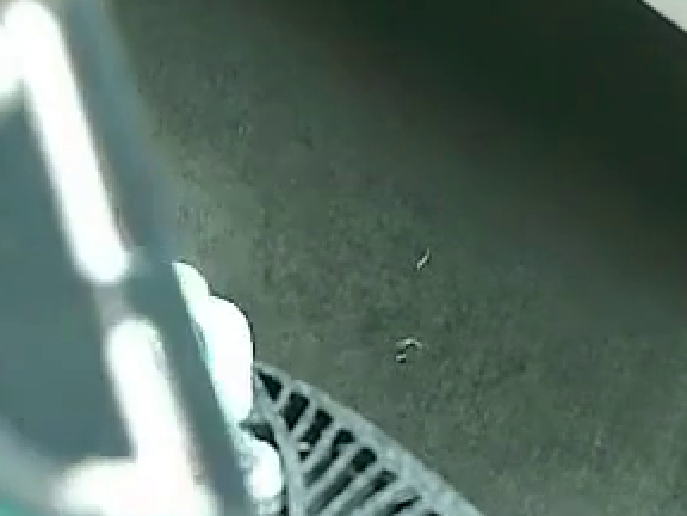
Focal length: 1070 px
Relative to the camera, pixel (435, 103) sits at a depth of 42.0 cm.
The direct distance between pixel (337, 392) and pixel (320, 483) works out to 26.4 cm.
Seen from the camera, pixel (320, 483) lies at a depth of 10.9 cm.
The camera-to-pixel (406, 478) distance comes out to 10.8 cm.
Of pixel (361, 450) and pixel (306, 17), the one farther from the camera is pixel (306, 17).
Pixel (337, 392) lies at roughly 37.3 cm from the camera.
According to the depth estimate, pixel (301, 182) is 39.4 cm from the camera.
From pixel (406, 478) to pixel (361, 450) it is 0.7 cm.
